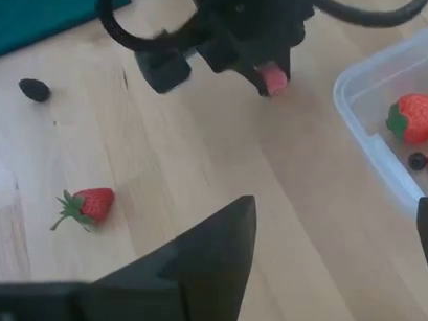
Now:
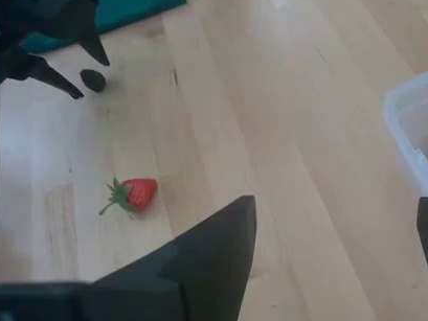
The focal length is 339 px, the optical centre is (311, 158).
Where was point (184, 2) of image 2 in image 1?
[129, 2]
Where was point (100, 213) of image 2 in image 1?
[53, 229]
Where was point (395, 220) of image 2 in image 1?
[357, 205]
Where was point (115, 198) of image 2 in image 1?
[67, 211]
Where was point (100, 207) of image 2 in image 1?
[52, 222]
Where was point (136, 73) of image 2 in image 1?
[82, 79]
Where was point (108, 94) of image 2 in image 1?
[53, 103]
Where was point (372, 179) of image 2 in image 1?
[332, 167]
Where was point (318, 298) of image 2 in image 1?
[287, 291]
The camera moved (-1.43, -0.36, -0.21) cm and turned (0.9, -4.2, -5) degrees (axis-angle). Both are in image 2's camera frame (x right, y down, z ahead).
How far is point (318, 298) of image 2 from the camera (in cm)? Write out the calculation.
Same point in image 1: (287, 291)
Lens distortion: small
Corrected for the turn = (287, 291) rotated by (-0.9, 4.2, 5) degrees = (300, 295)
Parallax in x = 300 - 318 = -18 px
Pixels from centre = 300 - 311 = -11 px
Depth = (focal length * move right - pixels from centre * move ahead) / parallax = (339 * (-1.43) - (-11) * (-0.21)) / (-18) = (-484.77 - 2.31) / (-18) = -487.08 / (-18) = 27.1 cm
